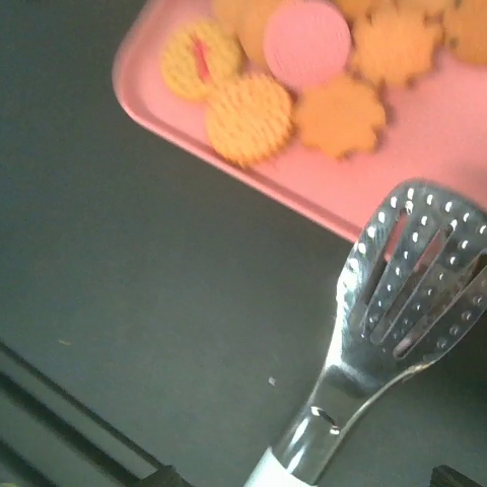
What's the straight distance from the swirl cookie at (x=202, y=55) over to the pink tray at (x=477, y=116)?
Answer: 5.8 inches
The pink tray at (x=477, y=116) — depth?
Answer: 8.2 inches
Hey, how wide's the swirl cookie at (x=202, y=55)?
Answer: 1.7 inches
